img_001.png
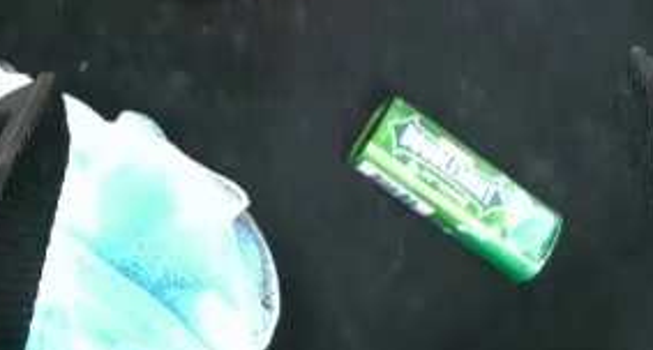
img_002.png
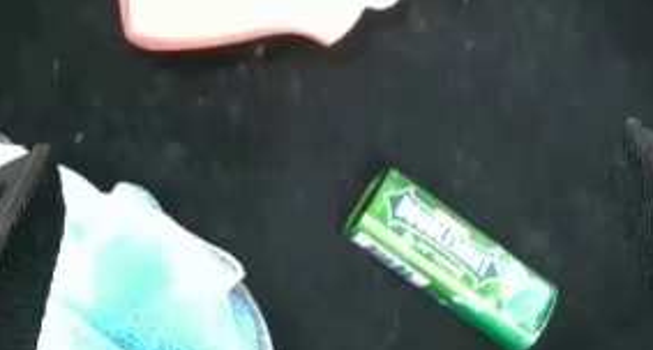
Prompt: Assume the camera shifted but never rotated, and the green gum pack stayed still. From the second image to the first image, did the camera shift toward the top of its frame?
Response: No

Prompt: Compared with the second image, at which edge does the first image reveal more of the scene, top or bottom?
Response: Bottom

